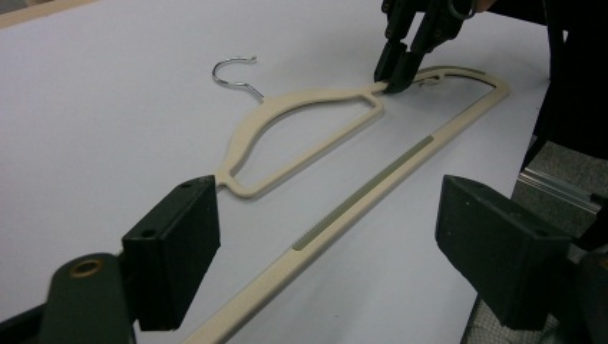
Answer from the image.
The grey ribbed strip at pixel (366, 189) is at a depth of 220 millimetres.
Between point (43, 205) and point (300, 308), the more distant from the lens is point (43, 205).
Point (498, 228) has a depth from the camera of 75 millimetres.
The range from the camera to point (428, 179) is 232 millimetres.
